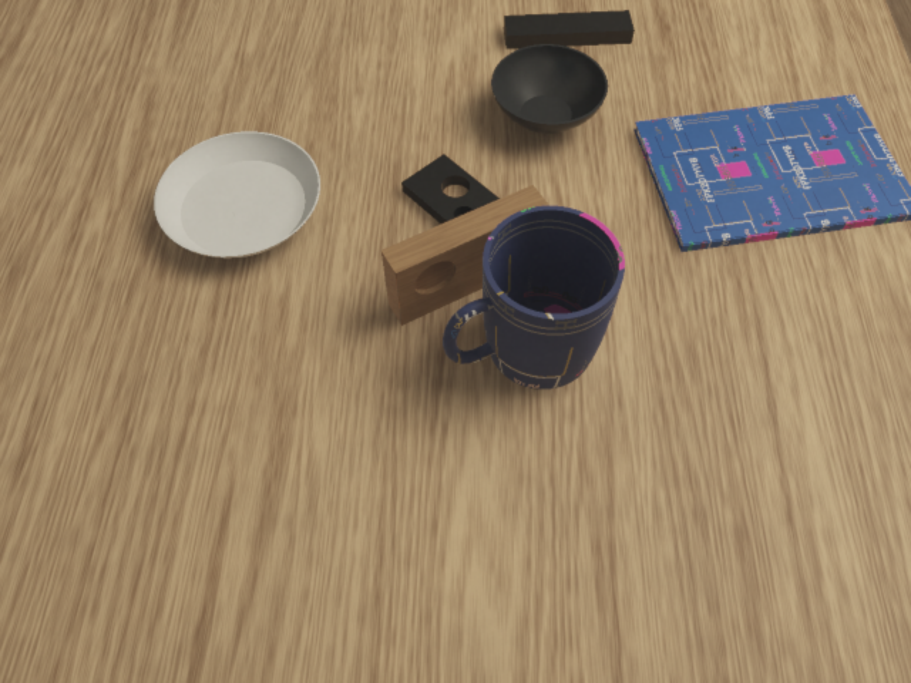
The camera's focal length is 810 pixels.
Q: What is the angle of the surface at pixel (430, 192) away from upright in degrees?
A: 89 deg
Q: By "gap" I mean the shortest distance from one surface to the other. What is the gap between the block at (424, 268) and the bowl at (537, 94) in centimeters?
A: 10 centimeters
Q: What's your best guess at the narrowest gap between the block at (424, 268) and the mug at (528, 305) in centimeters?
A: 2 centimeters
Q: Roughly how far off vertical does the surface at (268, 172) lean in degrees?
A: 90 deg
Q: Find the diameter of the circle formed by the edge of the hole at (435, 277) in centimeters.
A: 4 centimeters
